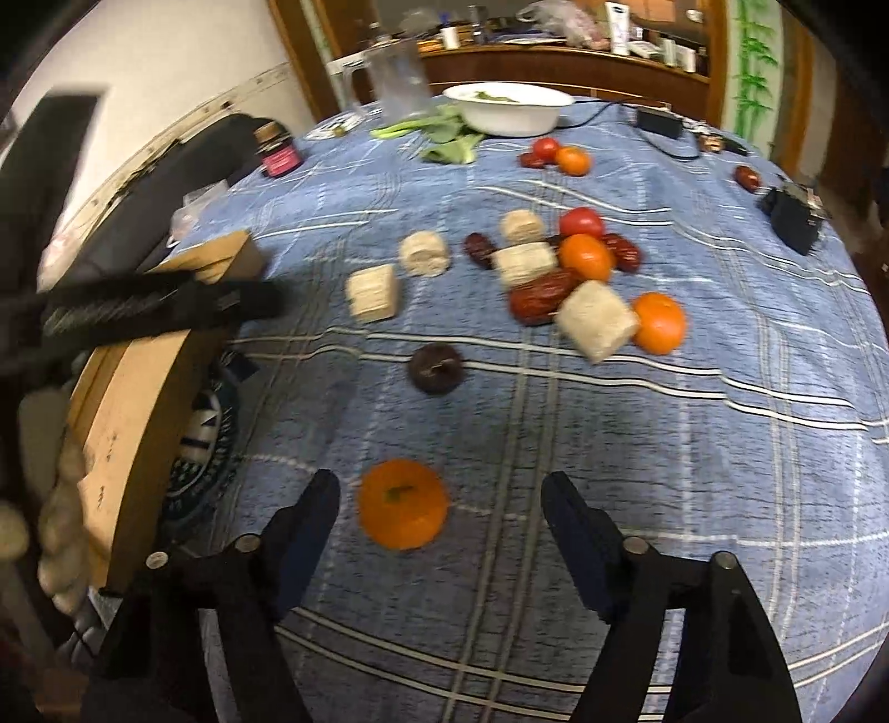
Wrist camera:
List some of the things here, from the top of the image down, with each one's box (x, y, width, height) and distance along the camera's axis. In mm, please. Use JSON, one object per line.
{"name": "white bowl", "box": [443, 82, 131, 55], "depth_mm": 266}
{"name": "green leafy vegetable", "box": [419, 133, 66, 31], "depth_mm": 309}
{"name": "red tomato", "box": [532, 137, 29, 27], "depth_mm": 261}
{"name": "red date", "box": [518, 152, 28, 17], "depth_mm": 265}
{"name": "red tomato", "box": [559, 207, 46, 32], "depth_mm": 190}
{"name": "beige cube", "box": [500, 210, 46, 35], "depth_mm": 195}
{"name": "red date", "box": [463, 232, 34, 38], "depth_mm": 204}
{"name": "red date", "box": [602, 233, 41, 40], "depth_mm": 177}
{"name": "beige cube", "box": [491, 242, 66, 47], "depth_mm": 177}
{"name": "beige cube", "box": [346, 264, 54, 59], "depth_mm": 185}
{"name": "red date", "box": [508, 268, 74, 58], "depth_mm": 164}
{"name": "beige cube", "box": [555, 280, 84, 83], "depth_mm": 142}
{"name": "dark brown round chocolate", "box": [407, 342, 58, 53], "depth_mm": 158}

